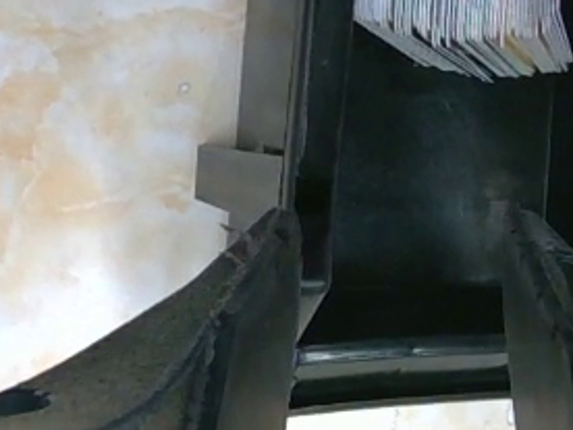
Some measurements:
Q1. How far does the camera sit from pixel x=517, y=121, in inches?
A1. 10.5 inches

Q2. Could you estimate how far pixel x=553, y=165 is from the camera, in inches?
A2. 10.6 inches

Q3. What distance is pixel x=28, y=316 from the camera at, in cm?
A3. 22.9 centimetres

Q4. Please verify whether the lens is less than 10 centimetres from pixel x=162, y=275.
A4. no

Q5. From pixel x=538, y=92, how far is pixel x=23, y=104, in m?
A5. 0.148 metres

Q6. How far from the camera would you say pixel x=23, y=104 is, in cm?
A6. 22.3 centimetres

